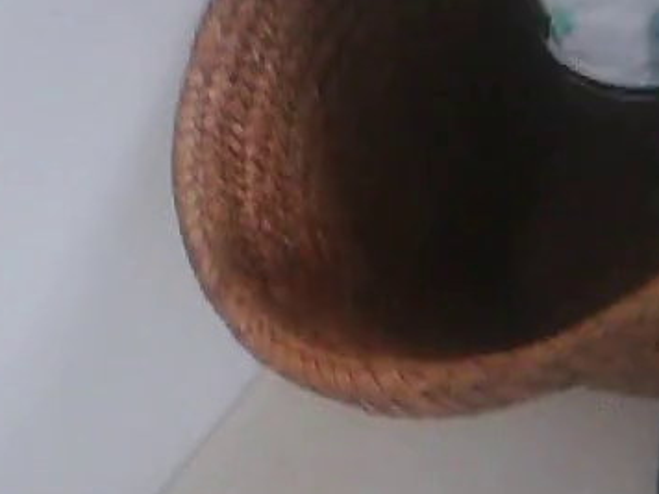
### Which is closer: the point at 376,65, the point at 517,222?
The point at 376,65

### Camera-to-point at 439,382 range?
10.8 in

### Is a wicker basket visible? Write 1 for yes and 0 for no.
1

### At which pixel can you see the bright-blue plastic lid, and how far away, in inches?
Not found

